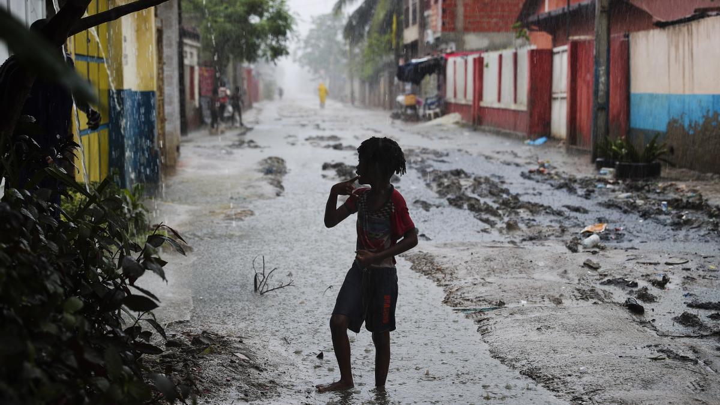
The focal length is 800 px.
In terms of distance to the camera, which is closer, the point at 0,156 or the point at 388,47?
the point at 0,156

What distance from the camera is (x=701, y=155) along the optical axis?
482 inches

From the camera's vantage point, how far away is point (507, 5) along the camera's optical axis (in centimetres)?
3488

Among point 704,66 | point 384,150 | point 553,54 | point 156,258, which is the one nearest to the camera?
point 156,258

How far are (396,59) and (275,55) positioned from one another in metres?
18.4

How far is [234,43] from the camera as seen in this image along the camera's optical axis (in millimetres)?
29391

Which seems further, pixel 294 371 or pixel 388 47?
pixel 388 47

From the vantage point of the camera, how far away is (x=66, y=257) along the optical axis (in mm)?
2500

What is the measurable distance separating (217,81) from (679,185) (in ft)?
69.1

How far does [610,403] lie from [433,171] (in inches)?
392

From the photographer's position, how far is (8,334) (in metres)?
1.67

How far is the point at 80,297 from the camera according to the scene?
8.55ft

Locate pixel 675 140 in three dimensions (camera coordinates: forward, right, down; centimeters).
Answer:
(1314, 520, -102)

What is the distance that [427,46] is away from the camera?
39.0 meters

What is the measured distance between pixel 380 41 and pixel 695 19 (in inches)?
1385

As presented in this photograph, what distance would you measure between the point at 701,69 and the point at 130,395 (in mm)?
12175

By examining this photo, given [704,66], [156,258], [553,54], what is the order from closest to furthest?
1. [156,258]
2. [704,66]
3. [553,54]

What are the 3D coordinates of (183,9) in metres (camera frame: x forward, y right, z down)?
(29.92, -6.60, -7.24)

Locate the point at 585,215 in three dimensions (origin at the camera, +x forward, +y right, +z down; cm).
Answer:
(884, 250, 14)

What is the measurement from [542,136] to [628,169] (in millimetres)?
8854

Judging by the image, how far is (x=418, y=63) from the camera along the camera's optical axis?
32125 mm

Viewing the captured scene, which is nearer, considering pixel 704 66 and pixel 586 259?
pixel 586 259

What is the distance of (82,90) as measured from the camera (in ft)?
3.67
